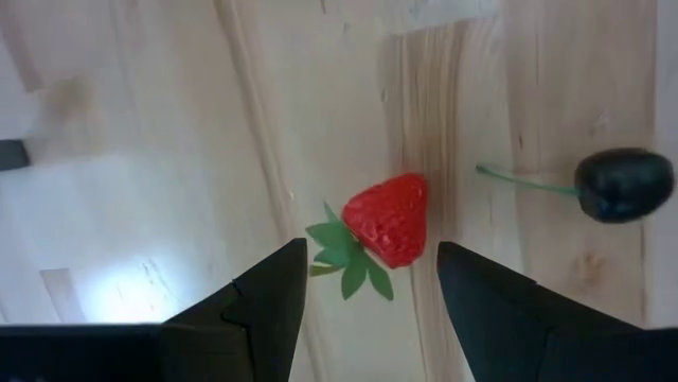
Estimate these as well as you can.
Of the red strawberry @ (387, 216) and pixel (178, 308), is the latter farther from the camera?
Yes
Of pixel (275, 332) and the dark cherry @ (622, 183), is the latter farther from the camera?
Yes
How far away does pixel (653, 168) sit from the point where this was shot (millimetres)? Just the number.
99
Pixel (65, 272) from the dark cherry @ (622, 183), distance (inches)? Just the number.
10.5
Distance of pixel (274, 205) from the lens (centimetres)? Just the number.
15.2
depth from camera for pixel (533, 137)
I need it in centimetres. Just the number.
12.0
